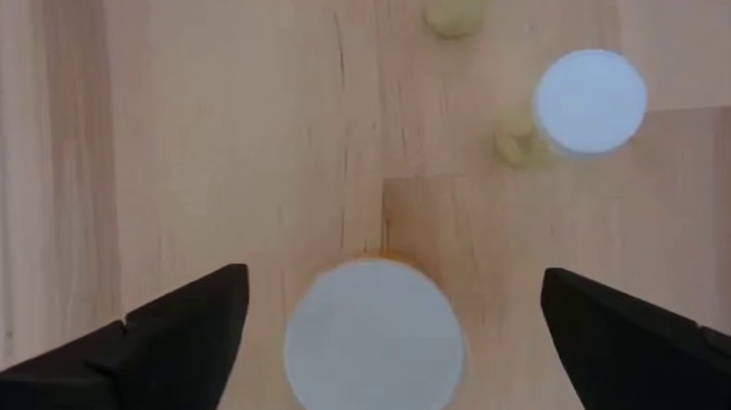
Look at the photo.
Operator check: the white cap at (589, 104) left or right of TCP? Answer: Right
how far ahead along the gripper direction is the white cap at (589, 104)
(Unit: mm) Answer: 18 millimetres
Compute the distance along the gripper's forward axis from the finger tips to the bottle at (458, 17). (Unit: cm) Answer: 8 centimetres
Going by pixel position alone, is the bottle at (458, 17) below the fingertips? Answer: No
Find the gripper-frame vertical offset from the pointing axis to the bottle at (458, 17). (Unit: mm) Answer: Up by 67 millimetres
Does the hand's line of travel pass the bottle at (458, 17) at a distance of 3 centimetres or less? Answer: No
